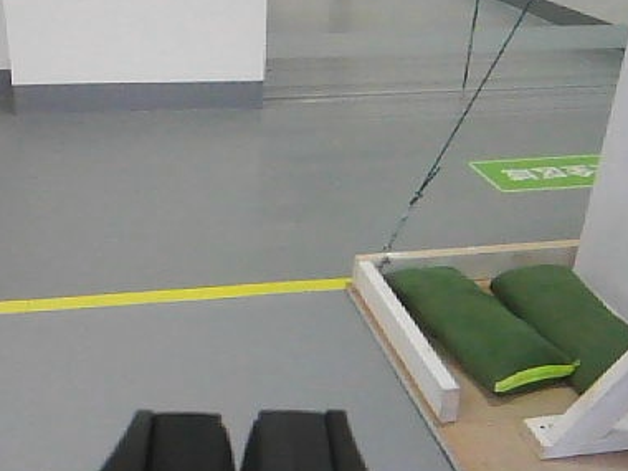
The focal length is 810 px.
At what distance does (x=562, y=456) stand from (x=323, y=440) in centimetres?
140.0

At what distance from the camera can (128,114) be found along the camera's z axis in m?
3.059

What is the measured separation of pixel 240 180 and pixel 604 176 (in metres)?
1.087

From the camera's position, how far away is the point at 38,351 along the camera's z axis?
5.408 feet

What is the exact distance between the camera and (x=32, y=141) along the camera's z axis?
2758mm

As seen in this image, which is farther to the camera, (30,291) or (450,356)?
(30,291)

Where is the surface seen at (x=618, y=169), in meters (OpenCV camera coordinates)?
(0.644, -0.139, 1.816)

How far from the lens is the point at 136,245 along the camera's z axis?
209.4 cm

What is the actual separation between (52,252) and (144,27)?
124.7cm

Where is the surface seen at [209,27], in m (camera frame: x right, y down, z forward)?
(-0.393, -0.776, 3.047)

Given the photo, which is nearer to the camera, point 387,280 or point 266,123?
point 387,280

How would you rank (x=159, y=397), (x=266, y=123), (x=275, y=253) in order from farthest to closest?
1. (x=266, y=123)
2. (x=275, y=253)
3. (x=159, y=397)

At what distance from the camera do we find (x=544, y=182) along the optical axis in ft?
8.679

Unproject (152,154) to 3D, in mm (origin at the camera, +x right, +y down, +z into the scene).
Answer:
(-536, -270, 2687)

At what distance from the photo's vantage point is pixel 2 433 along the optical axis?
1416 mm

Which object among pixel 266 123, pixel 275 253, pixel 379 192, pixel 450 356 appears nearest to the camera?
pixel 450 356

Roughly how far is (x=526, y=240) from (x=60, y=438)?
1381 millimetres

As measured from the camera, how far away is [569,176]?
2.696 metres

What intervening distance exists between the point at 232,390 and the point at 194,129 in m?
1.548

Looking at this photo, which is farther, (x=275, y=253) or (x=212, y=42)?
(x=212, y=42)

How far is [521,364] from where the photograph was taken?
1.561m

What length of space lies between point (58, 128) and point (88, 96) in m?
0.218

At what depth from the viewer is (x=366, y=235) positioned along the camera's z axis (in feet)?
7.297
